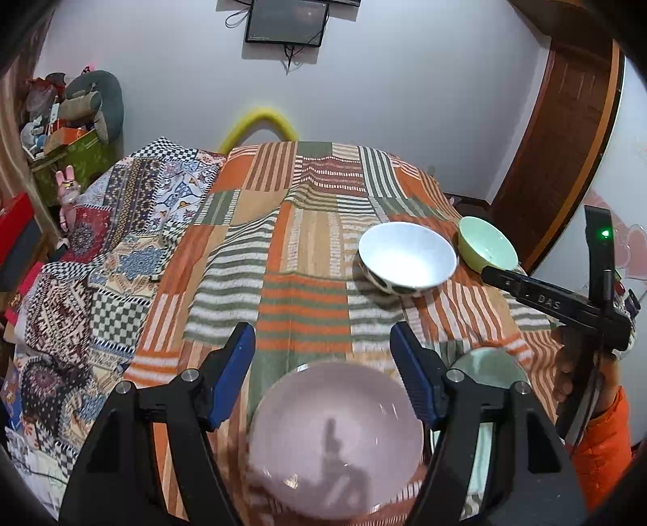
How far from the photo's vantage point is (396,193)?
62.8 centimetres

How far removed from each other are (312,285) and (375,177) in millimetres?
450

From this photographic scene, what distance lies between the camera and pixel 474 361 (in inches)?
10.05

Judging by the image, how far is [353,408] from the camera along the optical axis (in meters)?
0.22

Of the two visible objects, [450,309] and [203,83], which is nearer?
[450,309]

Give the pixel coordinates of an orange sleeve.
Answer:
[602,437]

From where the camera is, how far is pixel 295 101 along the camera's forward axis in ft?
3.98

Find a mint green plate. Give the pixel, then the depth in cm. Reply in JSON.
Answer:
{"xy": [485, 363], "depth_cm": 25.6}

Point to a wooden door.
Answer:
(566, 154)

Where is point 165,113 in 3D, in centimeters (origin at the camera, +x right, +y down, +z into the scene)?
(-92.5, -86.0, 102.8)

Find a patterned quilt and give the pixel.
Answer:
(101, 259)

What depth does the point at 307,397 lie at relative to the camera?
0.21 metres

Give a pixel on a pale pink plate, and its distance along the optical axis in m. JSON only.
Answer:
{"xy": [336, 441], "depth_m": 0.204}

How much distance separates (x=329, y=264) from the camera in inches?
14.73

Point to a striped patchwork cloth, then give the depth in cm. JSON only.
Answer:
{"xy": [307, 251], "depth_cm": 38.3}

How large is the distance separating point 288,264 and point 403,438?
273mm

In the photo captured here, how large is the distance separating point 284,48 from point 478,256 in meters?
1.36

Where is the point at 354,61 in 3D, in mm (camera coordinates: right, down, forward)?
(170, -1146, 1081)

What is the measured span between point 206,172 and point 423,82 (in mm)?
1446

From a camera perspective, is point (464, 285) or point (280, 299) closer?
point (280, 299)

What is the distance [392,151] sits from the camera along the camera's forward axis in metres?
1.57

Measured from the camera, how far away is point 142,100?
911mm

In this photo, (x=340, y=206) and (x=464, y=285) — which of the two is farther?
(x=340, y=206)
